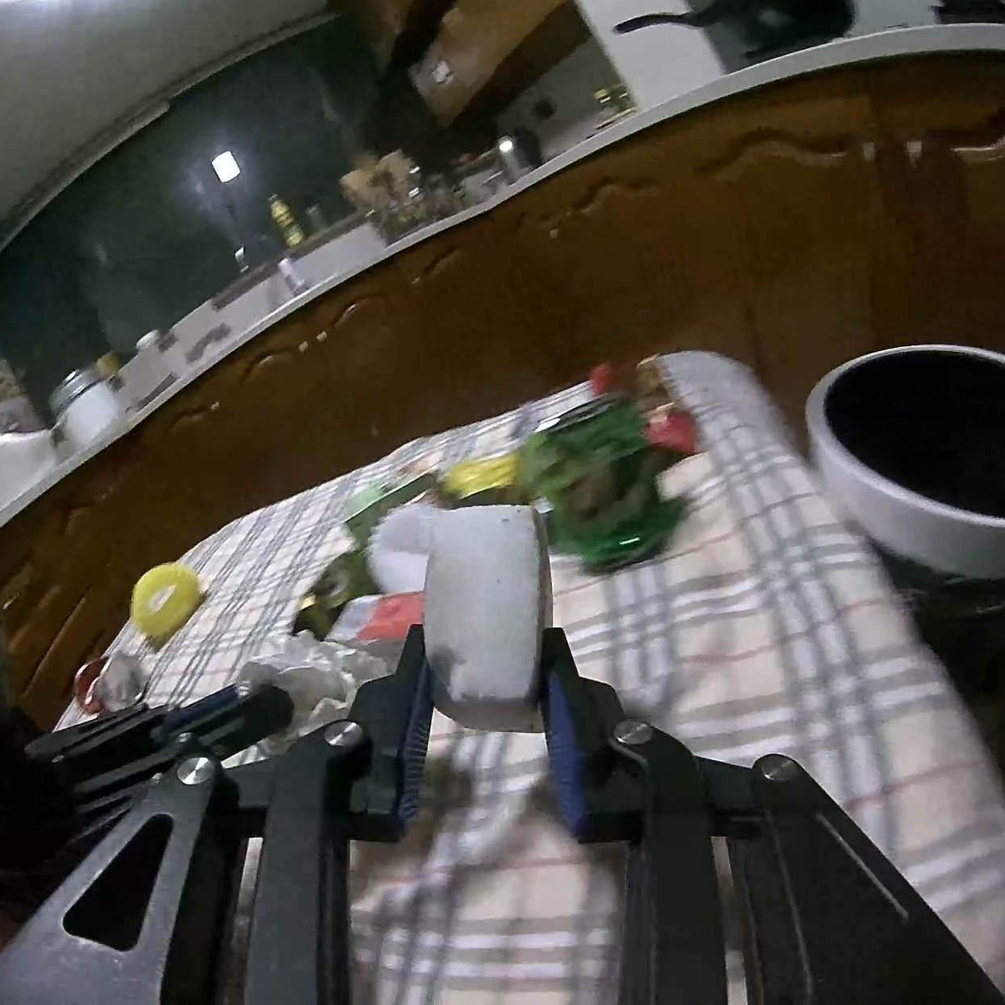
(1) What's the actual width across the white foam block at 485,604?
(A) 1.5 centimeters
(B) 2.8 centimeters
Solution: (B)
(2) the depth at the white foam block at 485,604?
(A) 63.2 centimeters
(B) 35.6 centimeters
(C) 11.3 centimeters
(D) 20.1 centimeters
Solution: (C)
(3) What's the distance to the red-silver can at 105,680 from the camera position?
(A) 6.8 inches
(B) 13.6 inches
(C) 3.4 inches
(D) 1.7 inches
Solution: (B)
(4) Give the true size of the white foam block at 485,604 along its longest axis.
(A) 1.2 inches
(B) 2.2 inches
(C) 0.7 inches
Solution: (B)
